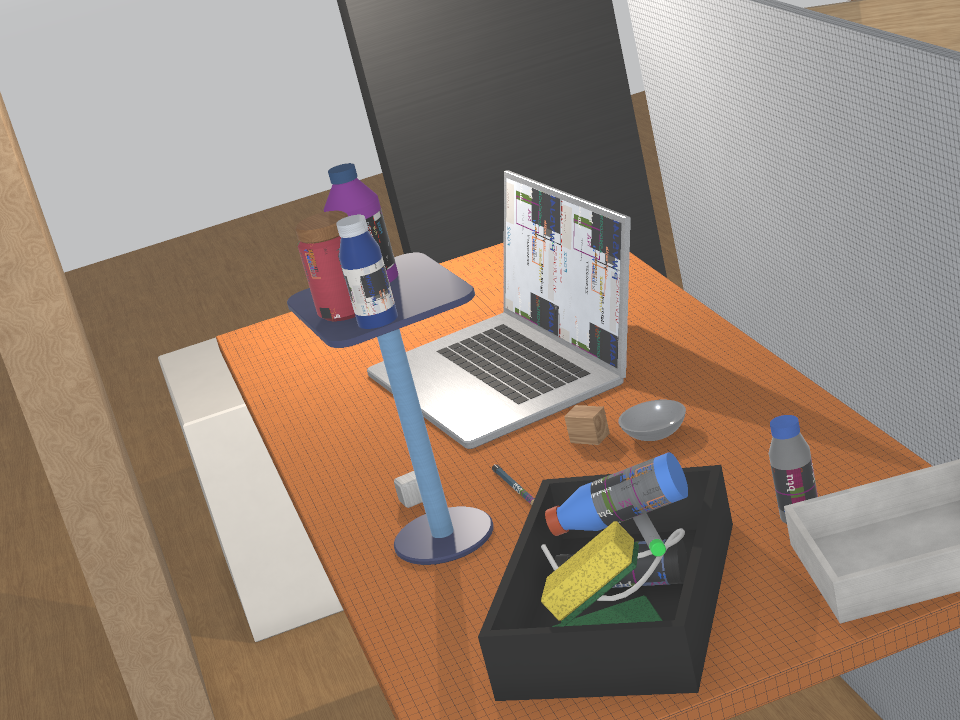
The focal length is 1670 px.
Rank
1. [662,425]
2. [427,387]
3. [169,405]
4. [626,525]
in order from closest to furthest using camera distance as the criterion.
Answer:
[626,525], [662,425], [427,387], [169,405]

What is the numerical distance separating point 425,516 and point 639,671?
479mm

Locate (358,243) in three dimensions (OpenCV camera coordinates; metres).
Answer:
(-0.123, -0.118, 1.700)

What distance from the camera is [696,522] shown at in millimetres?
1820

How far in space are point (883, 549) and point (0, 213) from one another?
1.611 m

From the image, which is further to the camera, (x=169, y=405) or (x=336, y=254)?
(x=169, y=405)

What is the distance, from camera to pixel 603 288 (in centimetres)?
221.4

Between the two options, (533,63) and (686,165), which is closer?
(686,165)

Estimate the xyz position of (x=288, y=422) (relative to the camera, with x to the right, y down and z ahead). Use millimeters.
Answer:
(-268, 88, 2346)

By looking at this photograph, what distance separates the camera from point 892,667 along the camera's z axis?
8.515 ft

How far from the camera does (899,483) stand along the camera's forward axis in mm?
1740

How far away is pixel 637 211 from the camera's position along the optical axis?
311.3cm

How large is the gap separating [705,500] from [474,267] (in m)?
1.082

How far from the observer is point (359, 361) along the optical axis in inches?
98.02

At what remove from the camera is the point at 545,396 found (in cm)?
220.1

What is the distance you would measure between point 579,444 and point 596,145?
109.0 centimetres

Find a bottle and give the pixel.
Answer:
(790, 463)

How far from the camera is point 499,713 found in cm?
160.5
